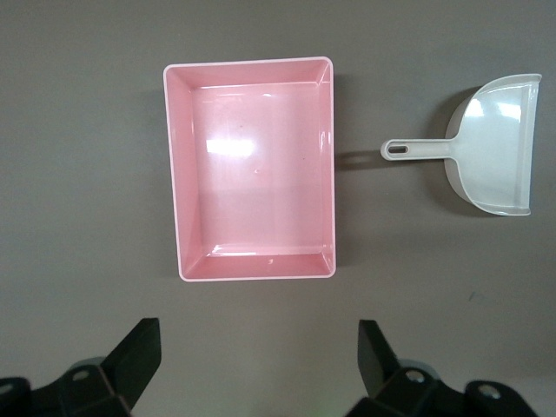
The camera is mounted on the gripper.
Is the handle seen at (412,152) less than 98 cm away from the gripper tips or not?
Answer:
yep
